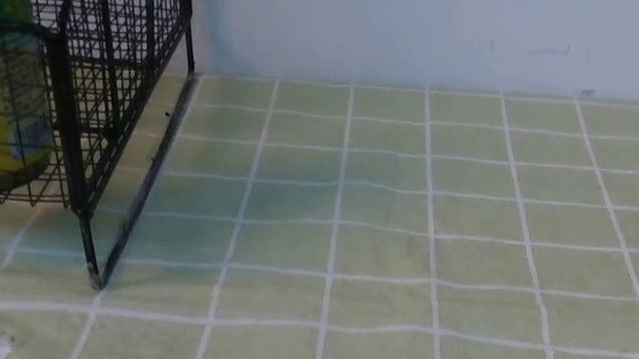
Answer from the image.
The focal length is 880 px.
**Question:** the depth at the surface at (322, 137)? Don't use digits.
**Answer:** fifty-three centimetres

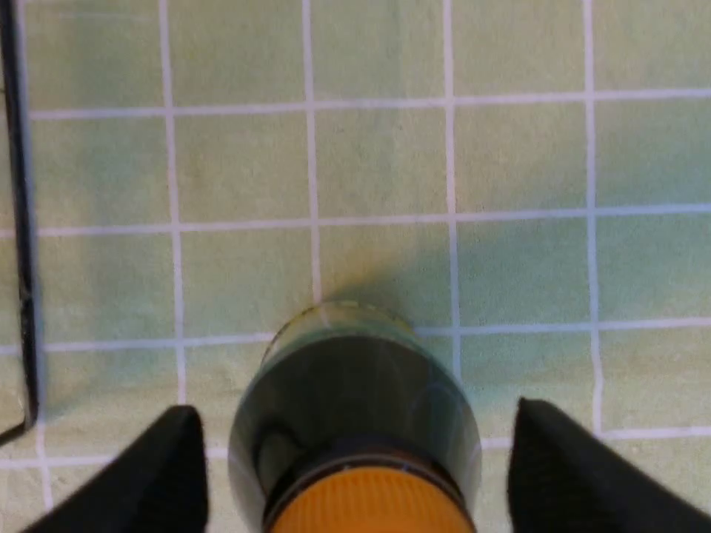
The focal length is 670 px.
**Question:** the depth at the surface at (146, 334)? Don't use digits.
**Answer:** twenty-four centimetres

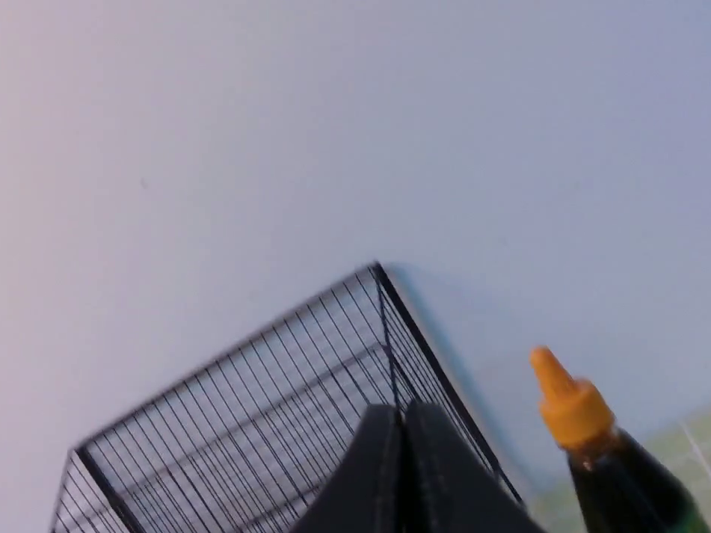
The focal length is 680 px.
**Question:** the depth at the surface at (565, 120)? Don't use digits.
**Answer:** fifty-three centimetres

